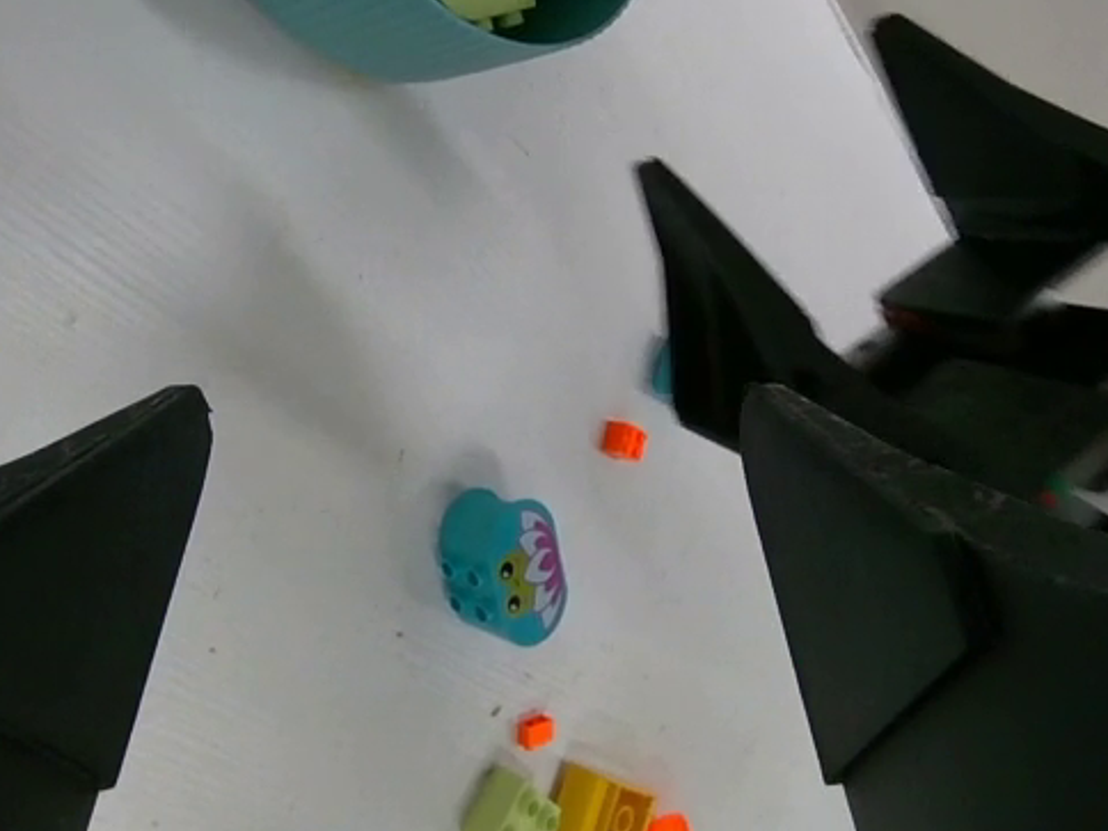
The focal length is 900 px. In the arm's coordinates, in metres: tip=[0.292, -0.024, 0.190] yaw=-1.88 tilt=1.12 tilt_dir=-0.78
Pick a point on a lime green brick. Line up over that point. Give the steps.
Lime green brick: at (509, 809)
Where the gripper would land: (95, 377)
Error right in the image ≈ 0.168 m
Error up in the image ≈ -0.190 m
Image right, in the arm's axes = (cos(yaw), sin(yaw)) = (cos(-1.88), sin(-1.88)) = (-0.304, -0.953)
Image up, in the arm's axes = (-sin(yaw), cos(yaw)) = (0.953, -0.304)
Move = error right × image right + error up × image up = 0.168 × (-0.304, -0.953) + (-0.190) × (0.953, -0.304) = (-0.232, -0.102) m
New position = tip + move = (0.292, -0.024) + (-0.232, -0.102) = (0.060, -0.126) m
Distance to move = √((-0.232)² + (-0.102)²) = 0.253 m
Lined up to begin with (within 0.02 m)? 0.253 ≥ 0.02, so no
